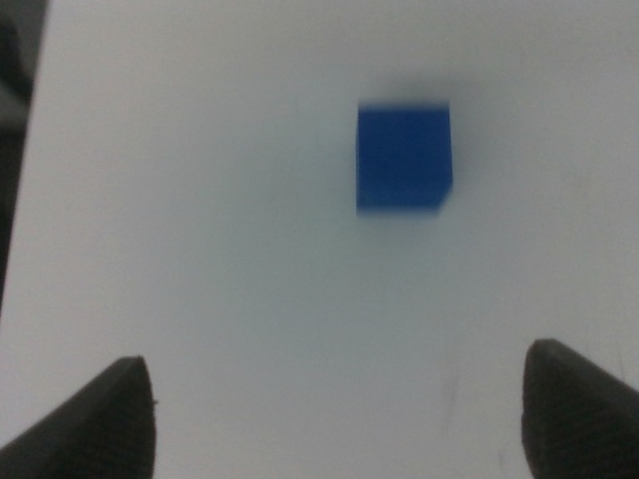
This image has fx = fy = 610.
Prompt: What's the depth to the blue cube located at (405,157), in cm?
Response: Approximately 30.4 centimetres.

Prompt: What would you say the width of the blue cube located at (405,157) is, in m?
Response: Roughly 0.047 metres.

